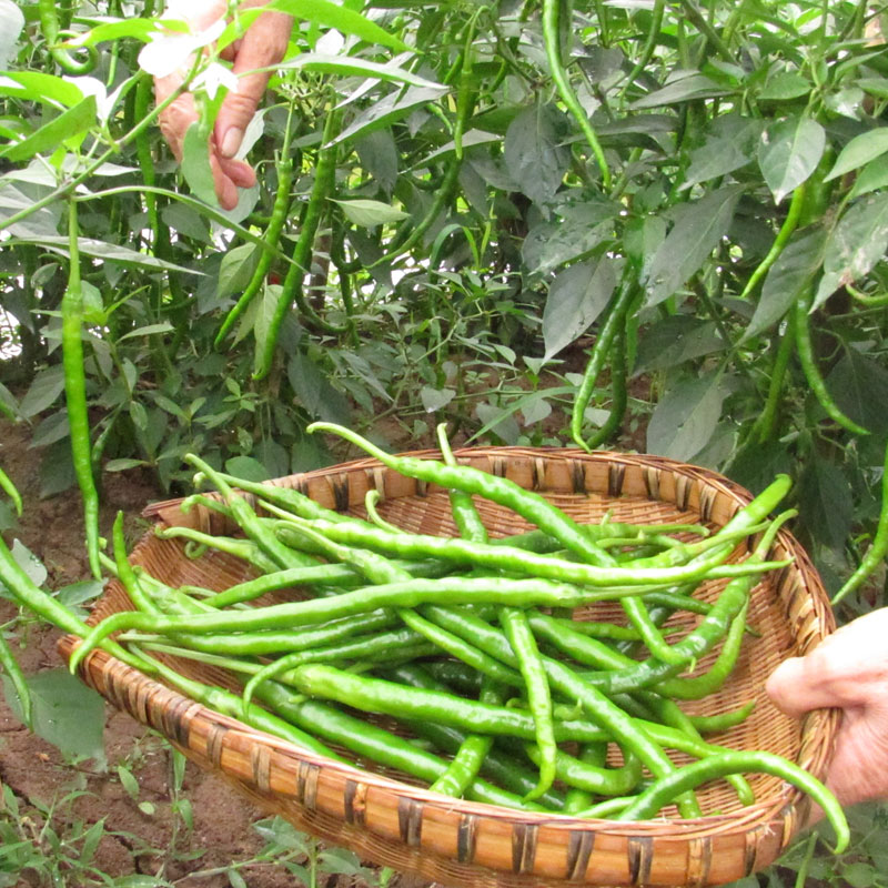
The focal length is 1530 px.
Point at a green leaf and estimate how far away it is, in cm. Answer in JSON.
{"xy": [107, 253], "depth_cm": 96.3}
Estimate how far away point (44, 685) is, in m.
0.97
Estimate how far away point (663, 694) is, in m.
0.99
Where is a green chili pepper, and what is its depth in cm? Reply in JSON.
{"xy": [78, 394], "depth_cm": 97.9}
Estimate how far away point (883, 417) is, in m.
1.05
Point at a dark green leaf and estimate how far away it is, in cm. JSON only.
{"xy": [690, 243], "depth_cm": 95.4}
